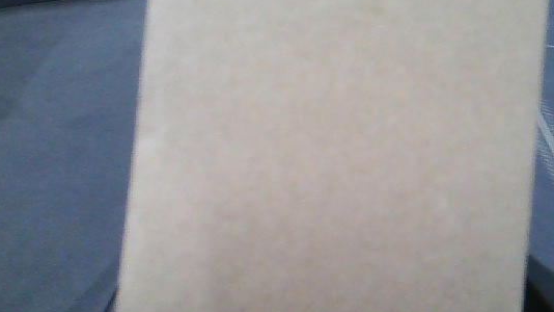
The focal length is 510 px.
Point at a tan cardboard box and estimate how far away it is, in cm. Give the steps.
Location: (336, 141)
Edges: (135, 123), (533, 157)
Size in pixels = √((533 - 135)² + (157 - 123)²) = 399 px
Real size ≈ 5.7 cm
Depth = focal length · real size / size in pixels = 510 · 5.7 / 399 = 7.3 cm
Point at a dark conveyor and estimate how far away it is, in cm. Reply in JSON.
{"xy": [46, 150], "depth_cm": 64.6}
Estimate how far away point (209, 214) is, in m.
0.07
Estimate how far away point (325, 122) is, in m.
0.07
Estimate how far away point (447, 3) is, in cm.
7.2
